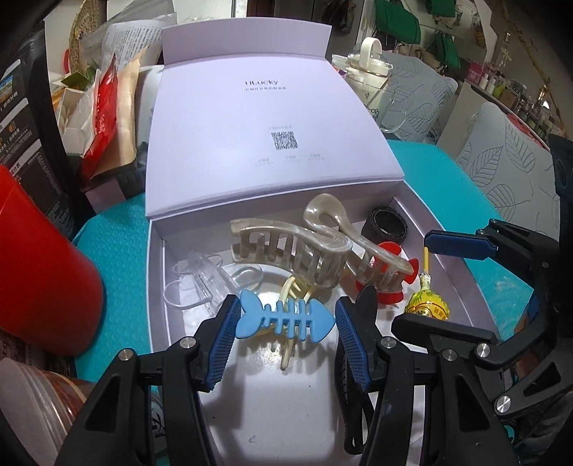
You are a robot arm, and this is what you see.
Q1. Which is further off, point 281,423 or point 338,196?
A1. point 338,196

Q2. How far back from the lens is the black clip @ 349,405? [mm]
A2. 103

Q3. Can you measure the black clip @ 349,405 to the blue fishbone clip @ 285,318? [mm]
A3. 72

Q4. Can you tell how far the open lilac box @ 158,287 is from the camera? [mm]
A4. 117

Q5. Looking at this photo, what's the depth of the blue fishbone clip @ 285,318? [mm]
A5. 113

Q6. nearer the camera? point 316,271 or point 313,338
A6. point 313,338

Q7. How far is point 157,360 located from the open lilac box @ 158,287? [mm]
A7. 61

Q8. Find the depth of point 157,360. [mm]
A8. 66

